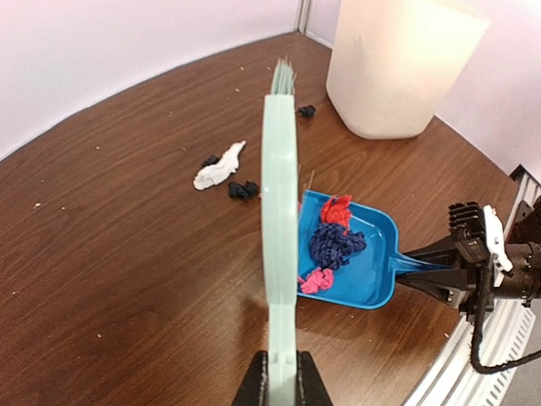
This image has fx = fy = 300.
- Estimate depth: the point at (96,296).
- About 0.308 m
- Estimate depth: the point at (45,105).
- About 0.447 m
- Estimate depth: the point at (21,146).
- About 0.435 m
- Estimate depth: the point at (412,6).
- About 0.290 m
